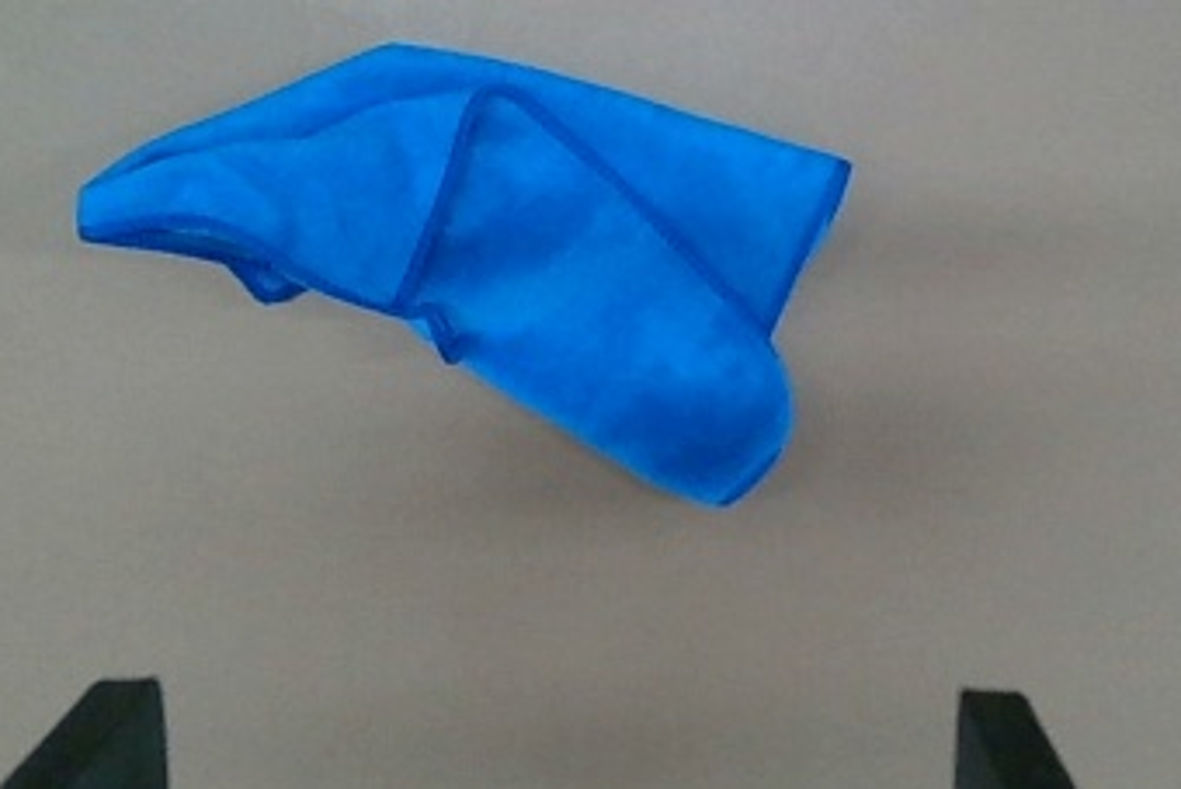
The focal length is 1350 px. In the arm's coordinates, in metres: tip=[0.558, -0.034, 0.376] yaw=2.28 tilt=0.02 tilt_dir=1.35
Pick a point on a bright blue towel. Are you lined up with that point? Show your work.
Bright blue towel: pixel (595, 248)
Going straight down, the gripper lands at: (611, 252)
Error right in the picture ≈ -0.007 m
Error up in the picture ≈ 0.002 m
Picture right, in the arm's axes = (cos(yaw), sin(yaw)) = (cos(2.28), sin(2.28)) = (-0.651, 0.759)
Picture up, in the arm's axes = (-sin(yaw), cos(yaw)) = (-0.759, -0.651)
Move = error right · picture right + error up · picture up = -0.007 · (-0.651, 0.759) + 0.002 · (-0.759, -0.651) = (0.003, -0.007) m
Target = tip + move = (0.558, -0.034) + (0.003, -0.007) = (0.561, -0.041) m
Distance to move = √(0.003² + (-0.007)²) = 0.008 m
Lined up (within 0.02 m)? 0.008 < 0.02, so yes
